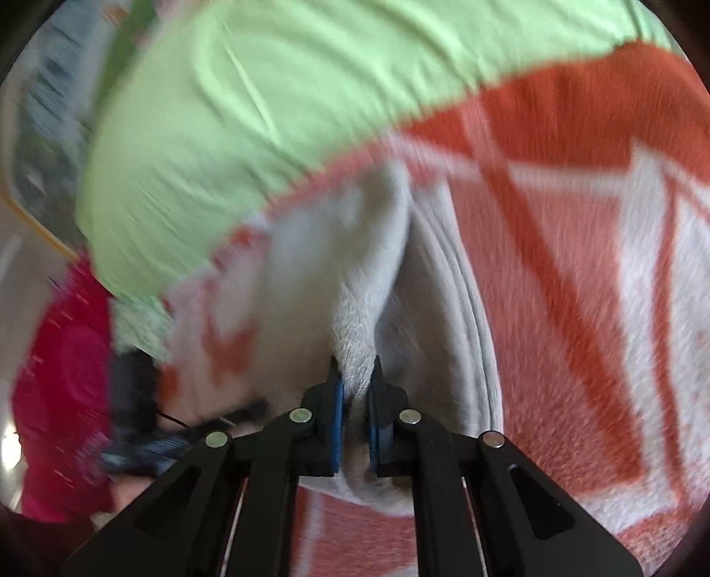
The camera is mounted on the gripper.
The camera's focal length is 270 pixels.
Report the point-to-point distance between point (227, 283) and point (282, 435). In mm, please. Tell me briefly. The distance is about 433 mm.
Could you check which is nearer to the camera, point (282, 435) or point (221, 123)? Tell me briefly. Point (282, 435), I think.
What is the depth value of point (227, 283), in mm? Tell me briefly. Looks like 447 mm.
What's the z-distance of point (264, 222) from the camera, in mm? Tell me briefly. I'd say 396 mm.
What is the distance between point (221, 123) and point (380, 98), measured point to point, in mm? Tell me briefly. Close to 196 mm.
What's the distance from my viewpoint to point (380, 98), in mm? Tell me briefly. The depth is 241 mm.
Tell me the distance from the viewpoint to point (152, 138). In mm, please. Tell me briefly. Somewhere near 271 mm.
